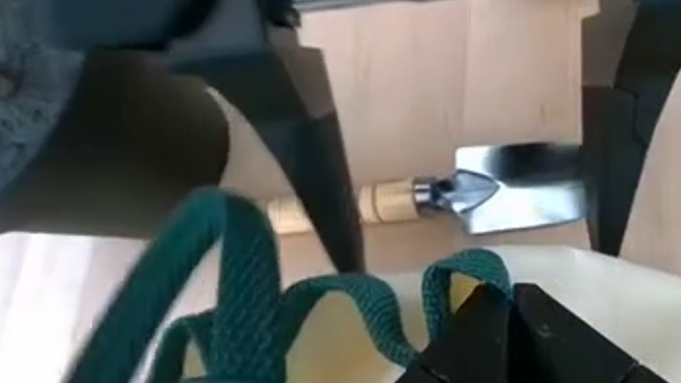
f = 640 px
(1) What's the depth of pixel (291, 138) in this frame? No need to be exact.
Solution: 0.17 metres
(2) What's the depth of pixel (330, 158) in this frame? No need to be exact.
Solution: 0.18 metres
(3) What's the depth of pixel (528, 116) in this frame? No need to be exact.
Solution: 0.25 metres
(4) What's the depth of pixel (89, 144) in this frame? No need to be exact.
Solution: 0.24 metres
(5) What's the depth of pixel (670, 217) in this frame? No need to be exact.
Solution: 0.22 metres
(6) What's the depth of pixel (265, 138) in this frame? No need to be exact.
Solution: 0.17 metres
